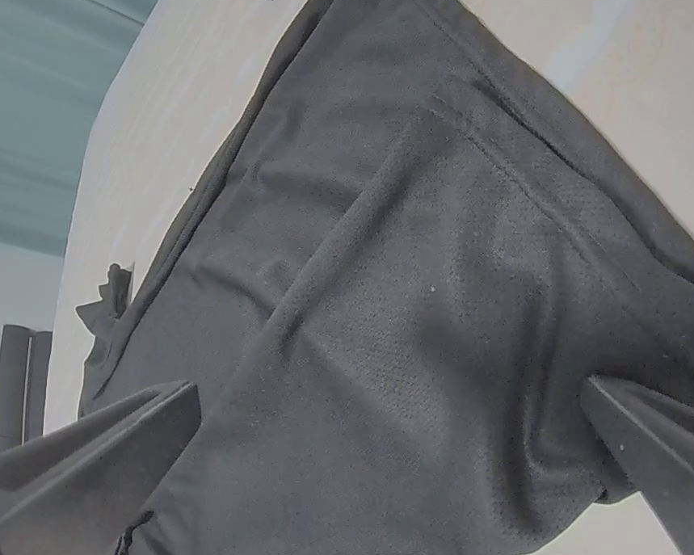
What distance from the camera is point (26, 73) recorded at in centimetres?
133.8

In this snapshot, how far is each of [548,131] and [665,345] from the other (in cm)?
7.2

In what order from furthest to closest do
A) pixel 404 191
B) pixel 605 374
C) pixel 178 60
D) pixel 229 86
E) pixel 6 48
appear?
pixel 6 48 → pixel 178 60 → pixel 229 86 → pixel 404 191 → pixel 605 374

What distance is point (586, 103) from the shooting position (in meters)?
0.11

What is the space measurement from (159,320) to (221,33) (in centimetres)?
29.6

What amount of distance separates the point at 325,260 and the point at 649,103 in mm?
140

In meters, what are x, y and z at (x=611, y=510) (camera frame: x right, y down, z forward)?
(0.067, 0.064, 0.094)

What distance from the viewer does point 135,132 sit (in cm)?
61.1

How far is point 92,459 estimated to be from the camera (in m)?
0.07

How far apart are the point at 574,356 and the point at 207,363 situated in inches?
8.71

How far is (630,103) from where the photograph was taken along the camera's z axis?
100 mm

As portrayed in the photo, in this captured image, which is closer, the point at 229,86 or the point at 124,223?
the point at 229,86

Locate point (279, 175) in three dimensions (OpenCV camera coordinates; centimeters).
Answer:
(-3.8, -5.5, 22.6)

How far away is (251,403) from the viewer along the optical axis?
21.6cm

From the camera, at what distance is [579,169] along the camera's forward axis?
0.361ft

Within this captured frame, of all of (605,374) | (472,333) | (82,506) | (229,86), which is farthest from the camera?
(229,86)

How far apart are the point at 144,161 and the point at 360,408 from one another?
0.48 metres

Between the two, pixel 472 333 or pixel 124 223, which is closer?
pixel 472 333

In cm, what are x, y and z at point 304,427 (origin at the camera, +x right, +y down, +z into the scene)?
(-1.9, 6.5, 18.3)

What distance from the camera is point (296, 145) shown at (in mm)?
219

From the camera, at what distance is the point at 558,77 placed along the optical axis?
0.389 ft

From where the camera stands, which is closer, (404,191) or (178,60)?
(404,191)

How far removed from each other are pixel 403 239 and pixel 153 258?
27.6cm
